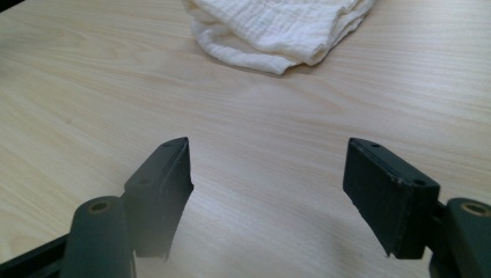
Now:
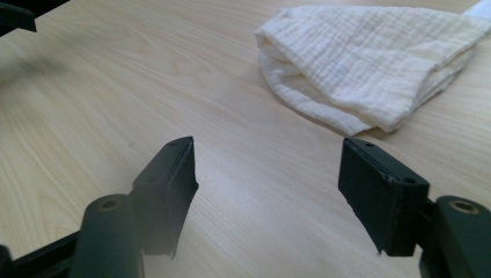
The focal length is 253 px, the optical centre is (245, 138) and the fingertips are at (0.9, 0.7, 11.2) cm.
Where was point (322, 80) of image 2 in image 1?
[247, 30]
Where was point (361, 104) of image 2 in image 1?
[283, 43]
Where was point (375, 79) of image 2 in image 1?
[296, 27]
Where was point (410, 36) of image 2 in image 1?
out of view
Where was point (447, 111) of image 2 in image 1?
[359, 44]
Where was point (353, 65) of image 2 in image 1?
[275, 17]
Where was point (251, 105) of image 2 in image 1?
[188, 68]
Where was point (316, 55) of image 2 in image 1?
[239, 10]
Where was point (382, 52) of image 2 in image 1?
[299, 6]
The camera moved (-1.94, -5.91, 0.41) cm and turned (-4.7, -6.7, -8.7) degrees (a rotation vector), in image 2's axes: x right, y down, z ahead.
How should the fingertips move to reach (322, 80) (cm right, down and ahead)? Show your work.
Same point in image 1: (247, 30)
Lens distortion: small
With the camera's turn undone = (247, 30) rotated by (4.7, 6.7, 8.7) degrees = (296, 7)
Parallax in y = 7 - 80 = -73 px
Pixels from centre = 7 - 138 = -131 px
Depth = (focal length * move down - pixels from centre * move ahead) / parallax = (253 * (-5.91) - (-131) * 0.41) / (-73) = (-1495.23 - (-53.71)) / (-73) = -1441.52 / (-73) = 19.7 cm
Right of the camera = (x - centre x) * depth / focal length = (322 - 245) * 19.7 / 253 = 6.0 cm
Down from the camera = (y - centre y) * depth / focal length = (80 - 138) * 19.7 / 253 = -4.5 cm
Offset = (right, down, depth) - fingertips = (6.0, -4.5, 19.7) - (0.9, 0.7, 11.2) = (5.1, -5.2, 8.5) cm
If I closed now, would that point be between the fingertips? no
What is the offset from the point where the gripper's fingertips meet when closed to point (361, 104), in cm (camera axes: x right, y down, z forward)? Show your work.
Same point in image 1: (283, 43)
Lens distortion: small
With the camera's turn undone = (283, 43) rotated by (4.7, 6.7, 8.7) degrees = (332, 25)
Parallax in y = 25 - 104 = -79 px
Pixels from centre = 25 - 138 = -113 px
Depth = (focal length * move down - pixels from centre * move ahead) / parallax = (253 * (-5.91) - (-113) * 0.41) / (-79) = (-1495.23 - (-46.33)) / (-79) = -1448.9 / (-79) = 18.3 cm
Right of the camera ~ 8.6 cm
Down from the camera ~ -2.5 cm
Offset = (right, down, depth) - fingertips = (8.6, -2.5, 18.3) - (0.9, 0.7, 11.2) = (7.7, -3.2, 7.1) cm
If I closed now, would that point be between the fingertips? no
